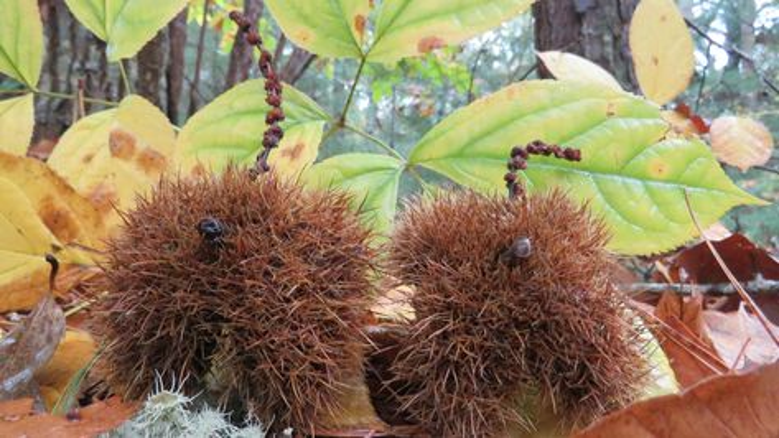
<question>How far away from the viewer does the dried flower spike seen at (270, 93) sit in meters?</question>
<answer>0.27 metres</answer>
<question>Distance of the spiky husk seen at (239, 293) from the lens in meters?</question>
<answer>0.24 metres</answer>
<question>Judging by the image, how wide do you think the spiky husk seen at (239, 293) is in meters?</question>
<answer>0.06 metres</answer>
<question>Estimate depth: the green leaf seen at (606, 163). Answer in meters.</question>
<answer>0.31 metres</answer>
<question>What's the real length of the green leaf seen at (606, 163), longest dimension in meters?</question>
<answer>0.09 metres</answer>
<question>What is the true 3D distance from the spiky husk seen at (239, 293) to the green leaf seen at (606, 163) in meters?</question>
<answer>0.12 metres</answer>
